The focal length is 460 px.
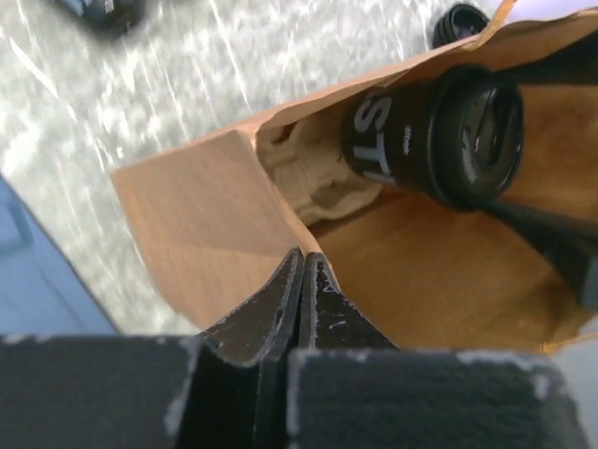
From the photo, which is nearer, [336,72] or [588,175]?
[588,175]

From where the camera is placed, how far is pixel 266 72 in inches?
20.04

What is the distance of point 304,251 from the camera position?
15.0cm

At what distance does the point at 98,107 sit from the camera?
43.7 centimetres

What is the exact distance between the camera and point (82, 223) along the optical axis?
41.1 cm

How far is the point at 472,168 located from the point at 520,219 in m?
0.041

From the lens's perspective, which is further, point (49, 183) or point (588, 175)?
point (49, 183)

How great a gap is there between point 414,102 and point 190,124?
276mm

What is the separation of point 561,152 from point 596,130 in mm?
25

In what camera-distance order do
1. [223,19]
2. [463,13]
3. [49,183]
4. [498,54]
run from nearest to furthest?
[498,54]
[49,183]
[223,19]
[463,13]

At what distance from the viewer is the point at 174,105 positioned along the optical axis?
0.464m

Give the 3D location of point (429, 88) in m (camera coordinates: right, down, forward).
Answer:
(0.074, -0.077, 0.250)

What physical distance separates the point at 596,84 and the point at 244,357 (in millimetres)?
214

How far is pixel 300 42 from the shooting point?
0.534 metres

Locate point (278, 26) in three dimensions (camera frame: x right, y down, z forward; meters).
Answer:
(-0.024, -0.233, 0.529)

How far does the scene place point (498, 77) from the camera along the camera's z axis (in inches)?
9.68

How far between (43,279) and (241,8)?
350mm

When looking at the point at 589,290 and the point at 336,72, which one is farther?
the point at 336,72

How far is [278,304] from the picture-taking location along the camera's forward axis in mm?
99

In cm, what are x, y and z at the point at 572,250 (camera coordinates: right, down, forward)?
(11.6, 1.1, 18.7)

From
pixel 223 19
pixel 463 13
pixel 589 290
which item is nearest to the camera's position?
pixel 589 290

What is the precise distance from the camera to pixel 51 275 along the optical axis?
0.390 meters

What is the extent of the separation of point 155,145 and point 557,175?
0.351 metres
